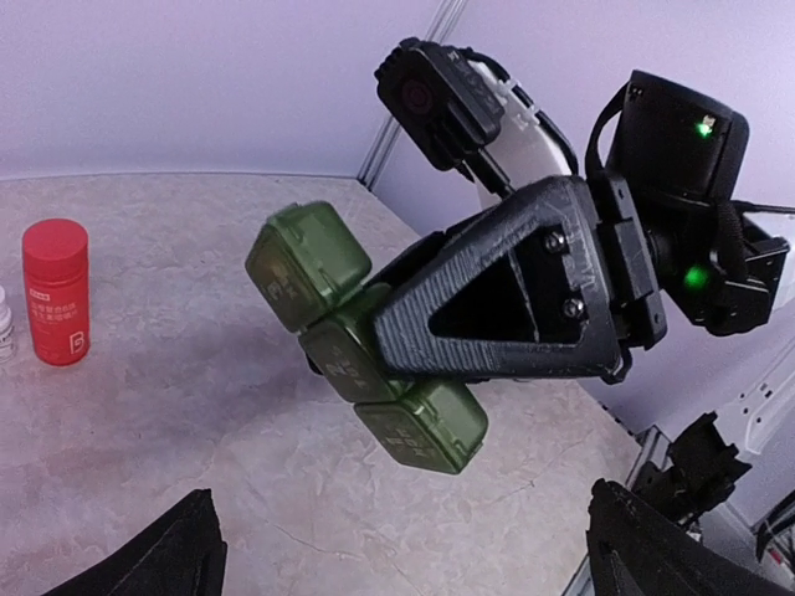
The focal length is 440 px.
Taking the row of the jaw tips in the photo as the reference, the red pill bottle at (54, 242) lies above it.
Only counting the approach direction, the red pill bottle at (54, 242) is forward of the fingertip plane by 0.16 metres.
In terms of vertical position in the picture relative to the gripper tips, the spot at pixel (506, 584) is further down.
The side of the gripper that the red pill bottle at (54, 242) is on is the left.
